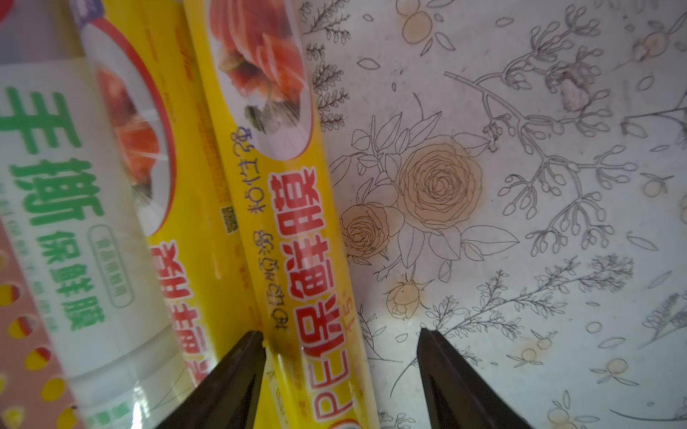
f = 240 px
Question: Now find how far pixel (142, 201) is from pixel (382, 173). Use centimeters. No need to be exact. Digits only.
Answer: 10

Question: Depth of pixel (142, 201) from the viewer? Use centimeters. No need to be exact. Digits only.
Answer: 9

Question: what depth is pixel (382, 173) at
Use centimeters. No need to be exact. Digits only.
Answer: 12

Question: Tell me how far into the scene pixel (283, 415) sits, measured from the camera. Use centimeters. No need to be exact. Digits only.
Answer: 11

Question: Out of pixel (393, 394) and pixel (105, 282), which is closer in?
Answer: pixel (105, 282)

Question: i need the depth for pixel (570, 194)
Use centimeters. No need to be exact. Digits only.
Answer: 11

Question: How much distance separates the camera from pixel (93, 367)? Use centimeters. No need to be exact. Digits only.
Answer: 9

